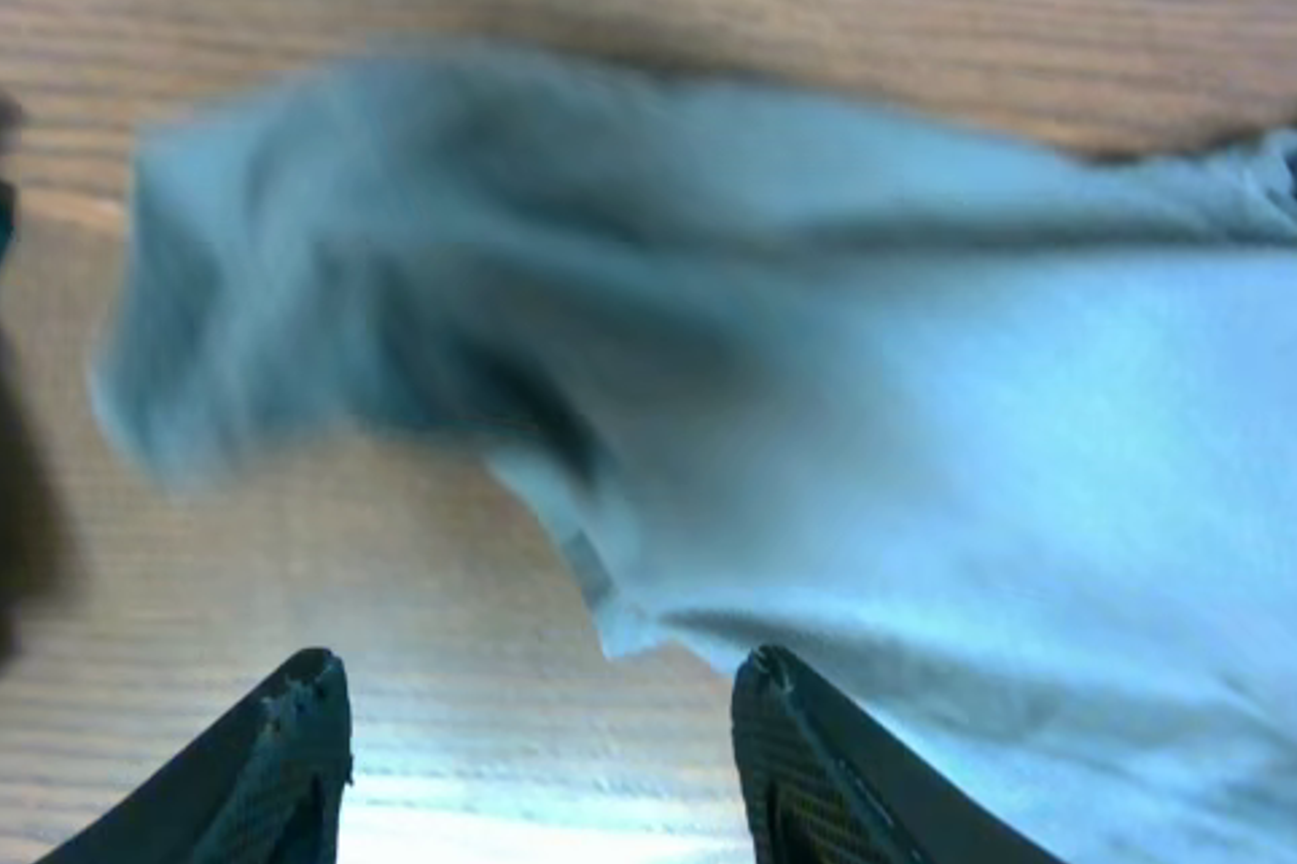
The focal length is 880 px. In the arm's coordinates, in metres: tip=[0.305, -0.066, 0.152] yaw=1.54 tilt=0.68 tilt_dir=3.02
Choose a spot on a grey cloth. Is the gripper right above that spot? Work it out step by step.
Grey cloth: at (918, 391)
Where the gripper would land: (499, 625)
Error right in the picture ≈ 0.126 m
Error up in the picture ≈ 0.070 m
Picture right, in the arm's axes = (cos(yaw), sin(yaw)) = (cos(1.54), sin(1.54)) = (0.031, 1.000)
Picture up, in the arm's axes = (-sin(yaw), cos(yaw)) = (-1.000, 0.031)
Move = error right * picture right + error up * picture up = 0.126 * (0.031, 1.000) + 0.070 * (-1.000, 0.031) = (-0.066, 0.128) m
Goal = tip + move = (0.305, -0.066) + (-0.066, 0.128) = (0.239, 0.062) m
Length of the move = sqrt((-0.066)^2 + 0.128^2) = 0.144 m
Lined up (within 0.02 m)? 0.144 >= 0.02, so no
